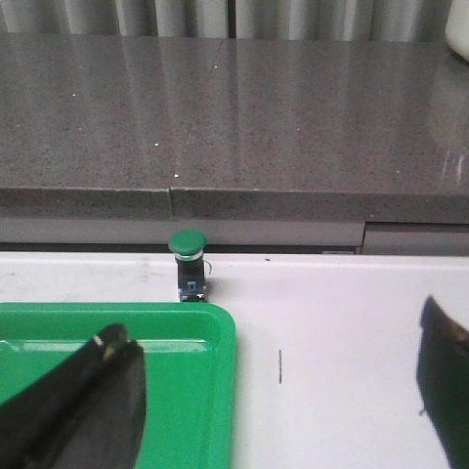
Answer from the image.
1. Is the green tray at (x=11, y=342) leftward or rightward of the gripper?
Left.
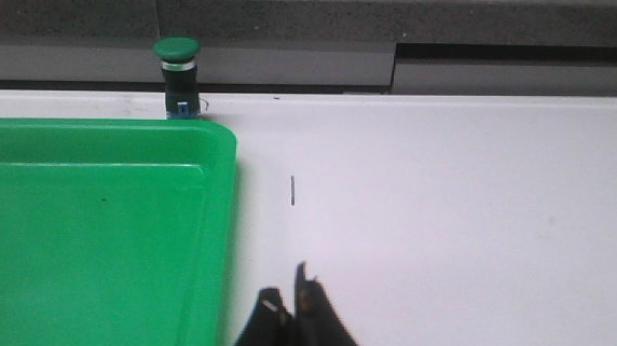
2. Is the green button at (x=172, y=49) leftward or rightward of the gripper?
Left.
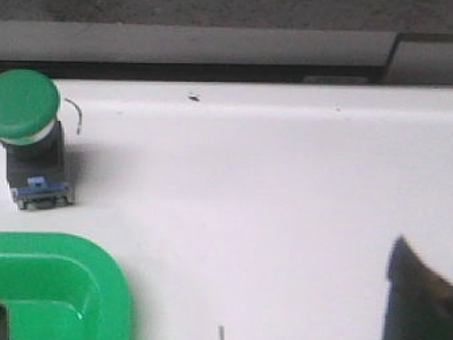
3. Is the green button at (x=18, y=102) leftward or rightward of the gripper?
Left.
